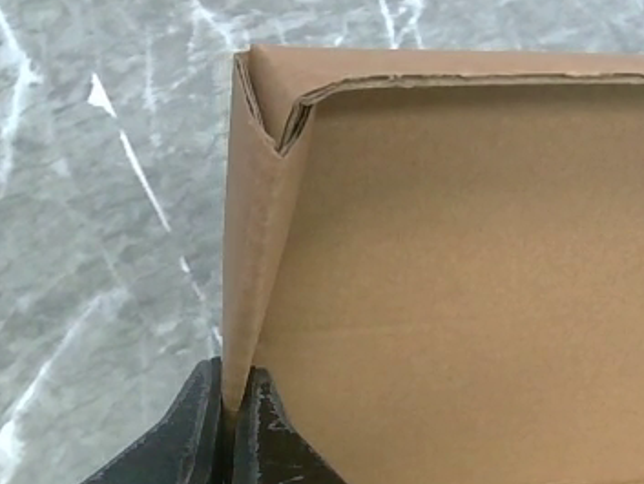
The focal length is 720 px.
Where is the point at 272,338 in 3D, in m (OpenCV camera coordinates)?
(-0.011, 0.021, 0.157)

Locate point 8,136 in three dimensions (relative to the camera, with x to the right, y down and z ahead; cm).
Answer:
(-16.2, -5.5, 36.1)

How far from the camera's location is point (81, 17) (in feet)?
1.32

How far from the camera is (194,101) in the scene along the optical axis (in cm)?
40.9

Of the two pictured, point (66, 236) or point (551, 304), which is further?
point (66, 236)

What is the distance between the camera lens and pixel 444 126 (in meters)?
0.14

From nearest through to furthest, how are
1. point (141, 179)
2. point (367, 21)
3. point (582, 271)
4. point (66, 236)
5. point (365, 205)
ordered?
point (365, 205) → point (582, 271) → point (66, 236) → point (141, 179) → point (367, 21)

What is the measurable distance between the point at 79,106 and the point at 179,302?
120 millimetres

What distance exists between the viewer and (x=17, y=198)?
0.35 metres

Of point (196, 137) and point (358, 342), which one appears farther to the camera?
point (196, 137)

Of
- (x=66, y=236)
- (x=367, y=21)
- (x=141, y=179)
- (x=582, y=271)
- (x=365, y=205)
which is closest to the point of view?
(x=365, y=205)

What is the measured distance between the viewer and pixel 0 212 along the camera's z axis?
344 mm

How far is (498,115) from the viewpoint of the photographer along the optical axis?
145 millimetres

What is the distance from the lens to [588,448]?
200 millimetres

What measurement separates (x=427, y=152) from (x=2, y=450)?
254 millimetres

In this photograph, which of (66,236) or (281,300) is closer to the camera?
(281,300)

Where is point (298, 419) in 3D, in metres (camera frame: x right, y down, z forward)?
(-0.006, 0.043, 0.170)

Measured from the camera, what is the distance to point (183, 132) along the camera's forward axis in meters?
0.40

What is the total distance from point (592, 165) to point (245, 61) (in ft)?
0.26

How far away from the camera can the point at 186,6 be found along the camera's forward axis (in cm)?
43.1

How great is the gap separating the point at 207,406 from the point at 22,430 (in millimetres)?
237

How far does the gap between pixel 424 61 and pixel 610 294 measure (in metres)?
0.08

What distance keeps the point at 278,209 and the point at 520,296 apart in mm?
79
